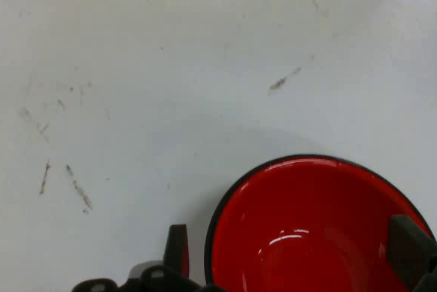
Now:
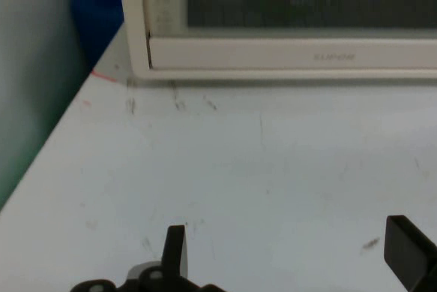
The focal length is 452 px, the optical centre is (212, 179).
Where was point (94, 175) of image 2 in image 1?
out of view
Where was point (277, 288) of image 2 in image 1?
[178, 140]
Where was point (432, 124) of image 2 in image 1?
out of view
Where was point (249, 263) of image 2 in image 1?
[144, 120]
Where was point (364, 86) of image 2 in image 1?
out of view
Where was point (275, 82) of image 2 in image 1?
out of view
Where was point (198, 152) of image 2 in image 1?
[70, 18]
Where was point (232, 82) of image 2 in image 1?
out of view
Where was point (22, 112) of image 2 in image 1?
out of view
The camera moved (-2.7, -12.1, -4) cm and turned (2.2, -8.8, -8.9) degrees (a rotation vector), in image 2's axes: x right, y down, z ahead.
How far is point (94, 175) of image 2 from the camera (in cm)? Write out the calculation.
Same point in image 1: out of view, so can't triangulate
Depth ≈ 48.2 cm
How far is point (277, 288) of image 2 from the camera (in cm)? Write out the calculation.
Same point in image 1: (178, 140)
Lens distortion: small
With the camera's turn undone = (178, 140) rotated by (-2.2, 8.8, 8.9) degrees = (252, 158)
Parallax in y = 158 − 288 = -130 px
Pixels from centre = 158 − 179 = -21 px
Depth = (focal length × move down − pixels from centre × move ahead) / parallax = (452 × (-12.1) − (-21) × (-4)) / (-130) = (-5469.2 − 84) / (-130) = -5553.2 / (-130) = 42.7 cm
